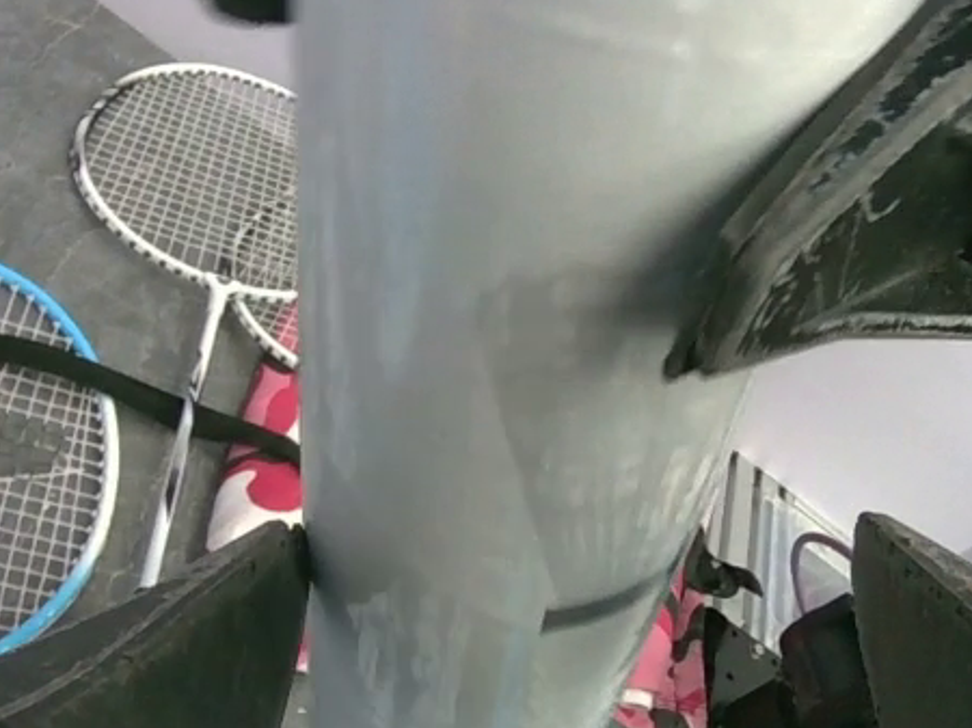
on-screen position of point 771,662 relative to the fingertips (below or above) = below
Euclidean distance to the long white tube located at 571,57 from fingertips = 9 cm
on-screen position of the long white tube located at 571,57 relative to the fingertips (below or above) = above
